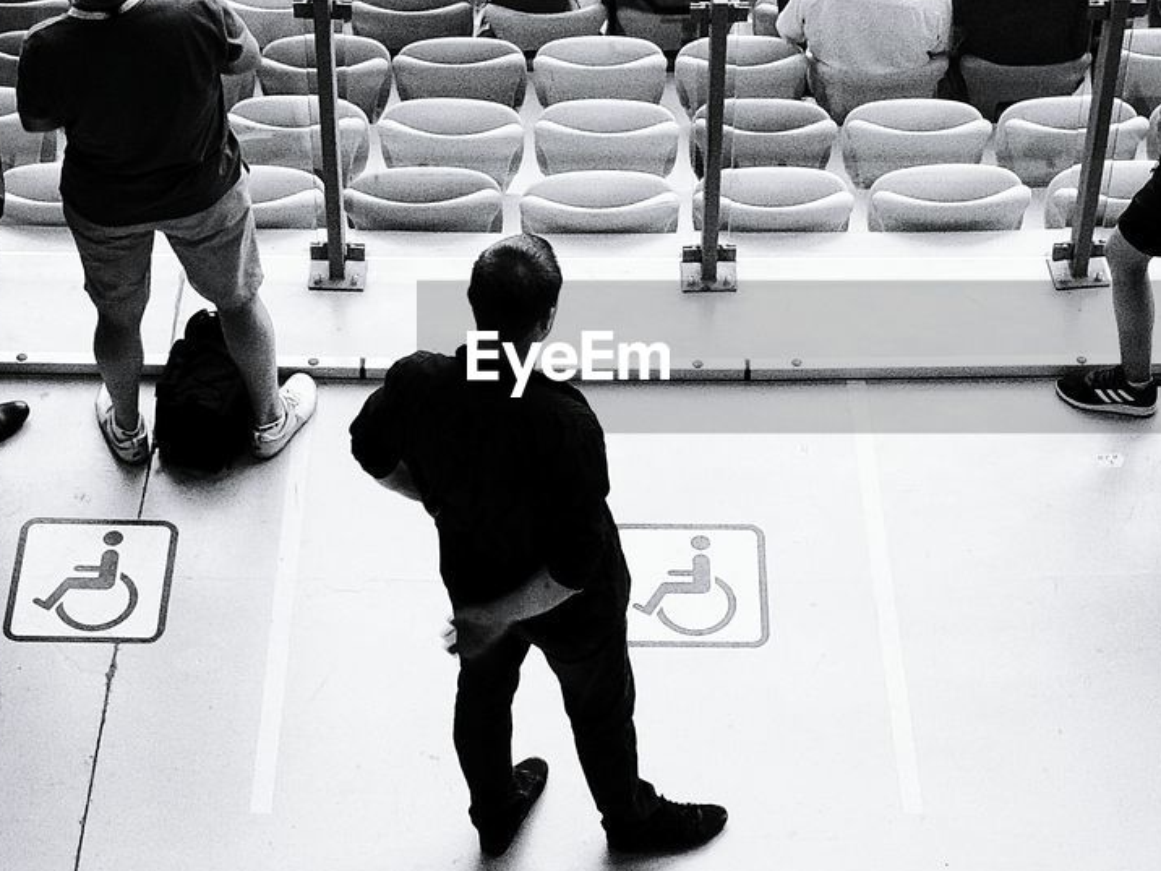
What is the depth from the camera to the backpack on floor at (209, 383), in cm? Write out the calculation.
Edge pixels: (204, 309), (203, 475)
Actual size across the line of sight ~ 38.9 cm
Size in pixels = sqrt((204 - 203)**2 + (475 - 309)**2) = 166 px
Focal length ~ 2040 px
Depth = focal length * actual size / size in pixels = 2040 * 38.9 / 166 = 478.0 cm
